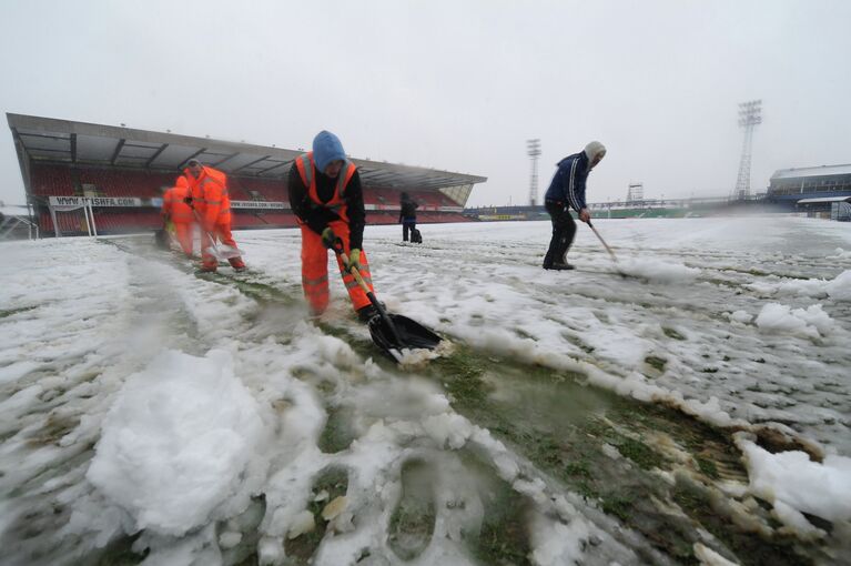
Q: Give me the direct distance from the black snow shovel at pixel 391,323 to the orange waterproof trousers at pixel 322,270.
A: Around 126.7 centimeters.
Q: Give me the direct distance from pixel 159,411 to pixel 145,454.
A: Around 19.2 centimeters.
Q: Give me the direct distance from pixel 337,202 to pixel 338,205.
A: Around 5.2 centimeters.
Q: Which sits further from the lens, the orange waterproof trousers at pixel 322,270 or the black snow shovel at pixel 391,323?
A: The orange waterproof trousers lies farther out.
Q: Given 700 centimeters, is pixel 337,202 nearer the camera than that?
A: Yes.
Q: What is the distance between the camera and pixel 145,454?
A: Its depth is about 171.2 centimeters.
